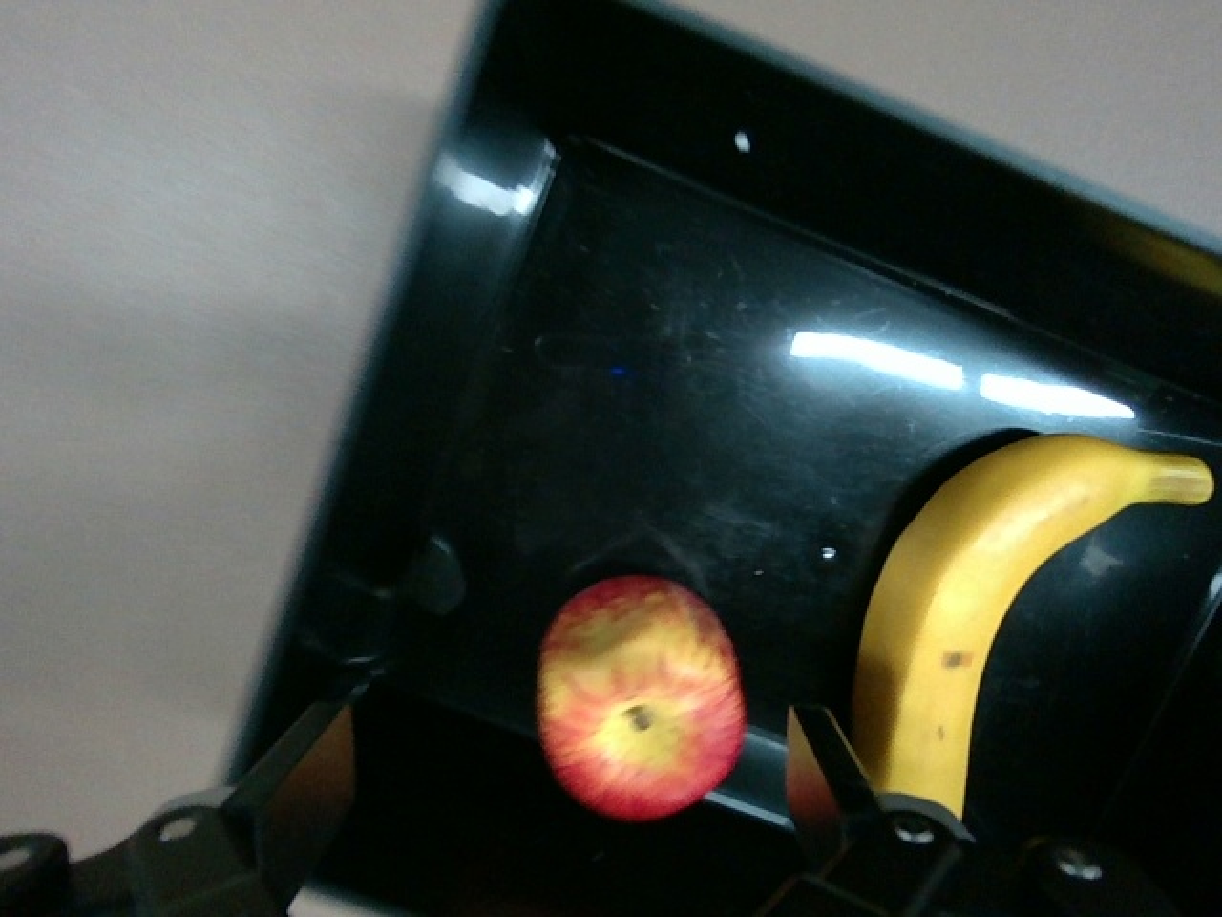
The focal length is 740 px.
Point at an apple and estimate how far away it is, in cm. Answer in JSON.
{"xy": [640, 698], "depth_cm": 22.1}
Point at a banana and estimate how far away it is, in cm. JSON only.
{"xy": [955, 593], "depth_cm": 24.3}
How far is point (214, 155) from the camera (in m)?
0.264
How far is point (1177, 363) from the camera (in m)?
0.255
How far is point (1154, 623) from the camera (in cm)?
28.7
